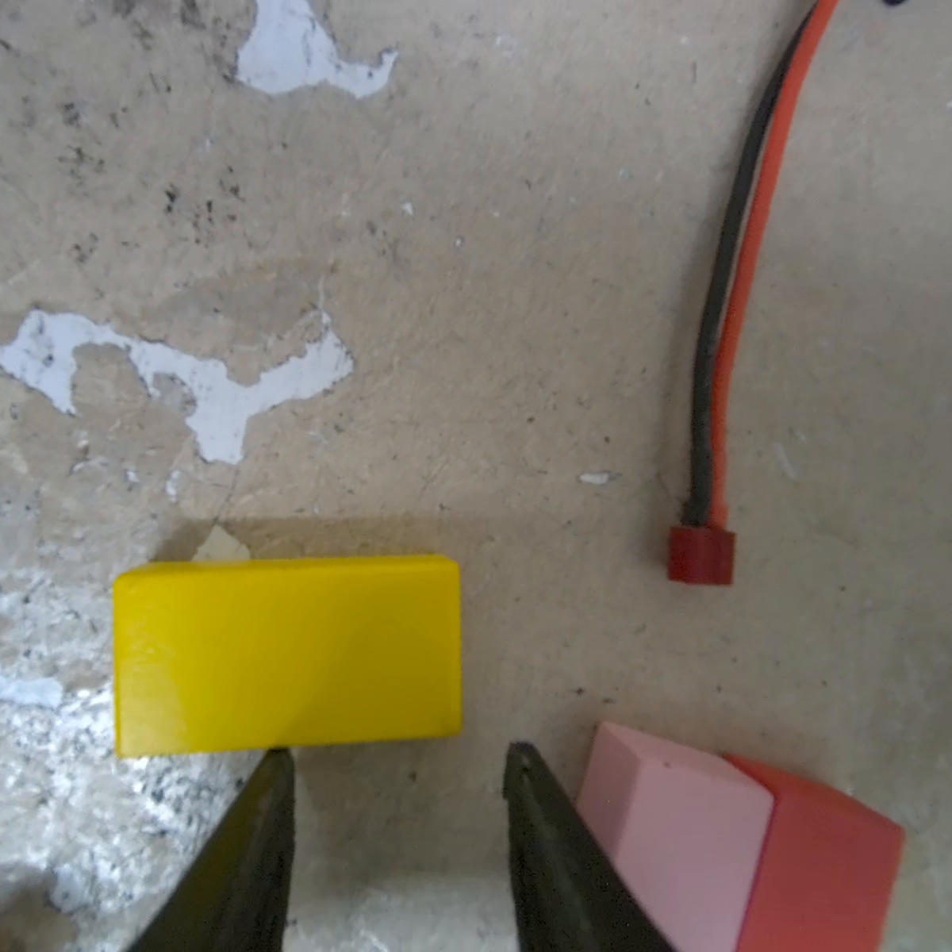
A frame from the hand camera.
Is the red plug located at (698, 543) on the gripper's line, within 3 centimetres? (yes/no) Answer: No
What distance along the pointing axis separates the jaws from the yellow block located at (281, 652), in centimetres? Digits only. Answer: 0.6
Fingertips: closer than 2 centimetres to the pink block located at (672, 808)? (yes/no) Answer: No
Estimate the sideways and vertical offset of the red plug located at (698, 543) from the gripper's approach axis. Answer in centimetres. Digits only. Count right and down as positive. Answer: (6.0, -2.8)
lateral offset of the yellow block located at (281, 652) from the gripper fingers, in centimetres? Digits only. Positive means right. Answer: -1.8
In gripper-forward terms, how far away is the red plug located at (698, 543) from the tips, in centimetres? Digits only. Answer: 2.6
